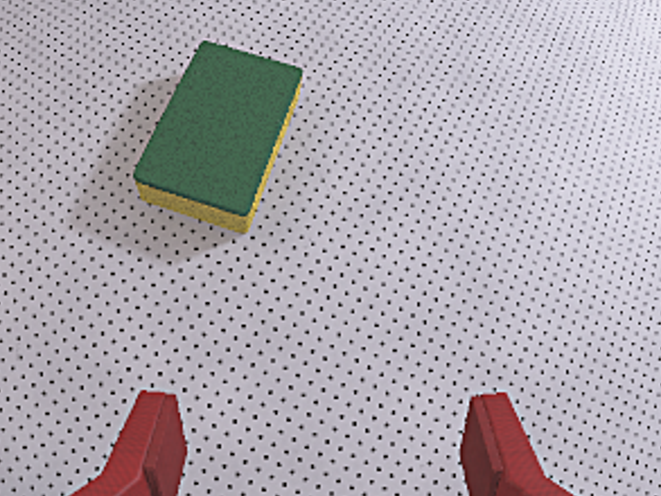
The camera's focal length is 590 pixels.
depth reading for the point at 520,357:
35.8 cm.
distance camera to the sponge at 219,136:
34.9 cm.
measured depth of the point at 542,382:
35.4 cm.
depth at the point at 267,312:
34.8 cm.
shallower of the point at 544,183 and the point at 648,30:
The point at 544,183.
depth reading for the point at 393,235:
37.8 cm.
